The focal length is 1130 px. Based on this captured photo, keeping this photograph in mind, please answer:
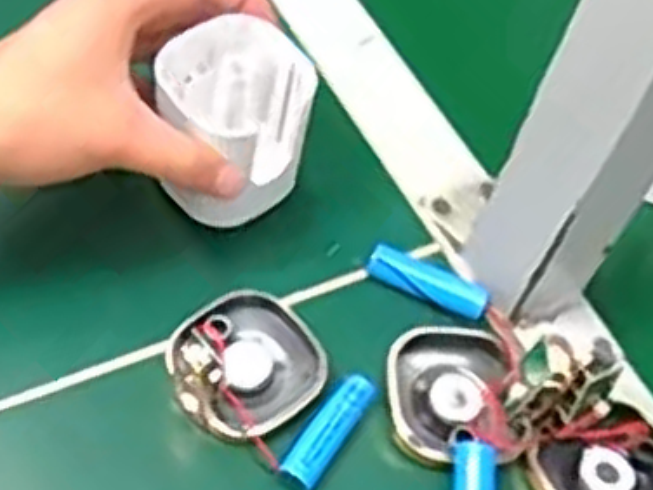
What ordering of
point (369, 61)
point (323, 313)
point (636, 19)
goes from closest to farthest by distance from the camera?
point (636, 19) < point (323, 313) < point (369, 61)

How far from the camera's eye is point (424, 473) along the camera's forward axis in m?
0.426

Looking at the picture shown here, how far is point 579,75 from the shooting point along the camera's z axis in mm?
383

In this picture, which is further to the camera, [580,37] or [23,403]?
[23,403]

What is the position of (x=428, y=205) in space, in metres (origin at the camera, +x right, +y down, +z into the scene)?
(0.044, -0.017, 0.502)

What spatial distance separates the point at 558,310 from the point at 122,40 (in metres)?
0.211

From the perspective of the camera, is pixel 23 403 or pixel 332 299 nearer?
pixel 23 403

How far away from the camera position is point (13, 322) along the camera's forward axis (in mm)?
431

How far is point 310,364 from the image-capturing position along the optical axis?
439 mm

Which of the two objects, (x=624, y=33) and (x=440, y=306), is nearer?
(x=624, y=33)

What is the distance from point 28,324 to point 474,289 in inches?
7.07

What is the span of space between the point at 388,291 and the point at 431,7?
0.621m

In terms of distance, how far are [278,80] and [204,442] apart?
141mm

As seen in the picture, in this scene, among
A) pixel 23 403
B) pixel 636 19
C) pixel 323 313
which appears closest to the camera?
pixel 636 19

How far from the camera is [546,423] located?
17.02 inches

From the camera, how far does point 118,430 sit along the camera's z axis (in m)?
0.418

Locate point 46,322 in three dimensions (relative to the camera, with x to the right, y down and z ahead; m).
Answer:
(-0.109, 0.030, 0.434)

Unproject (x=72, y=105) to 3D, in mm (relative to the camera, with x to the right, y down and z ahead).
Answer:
(-88, -49, 386)

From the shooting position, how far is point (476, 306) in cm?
46.4

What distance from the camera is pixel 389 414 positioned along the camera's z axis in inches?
17.12

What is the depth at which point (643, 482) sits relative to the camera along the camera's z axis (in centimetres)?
43.6

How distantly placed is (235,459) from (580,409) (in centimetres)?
12.8
